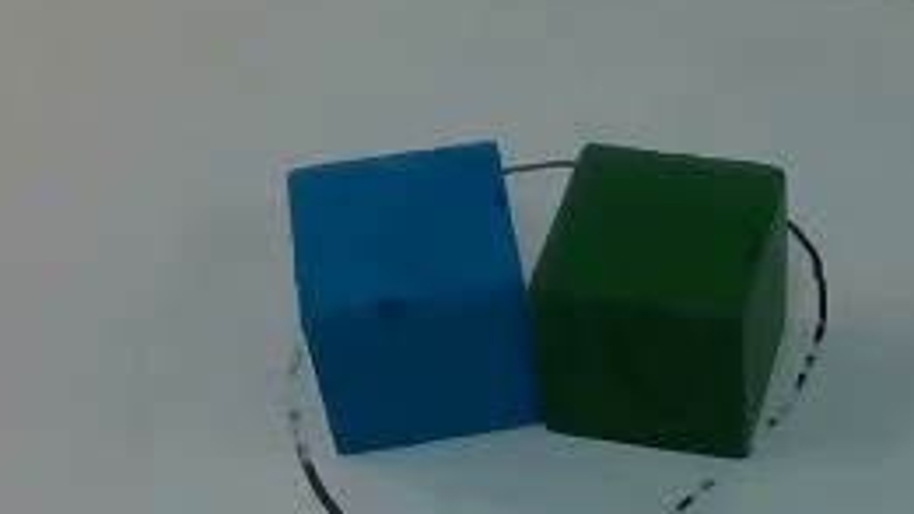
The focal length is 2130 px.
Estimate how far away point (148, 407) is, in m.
0.515
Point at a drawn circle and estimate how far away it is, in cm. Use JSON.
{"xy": [789, 386], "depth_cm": 51.3}
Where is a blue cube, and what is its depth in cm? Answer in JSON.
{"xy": [407, 253], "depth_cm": 47.4}
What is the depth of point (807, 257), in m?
0.543
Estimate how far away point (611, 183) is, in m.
0.486
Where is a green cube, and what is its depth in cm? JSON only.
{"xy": [656, 298], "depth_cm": 46.3}
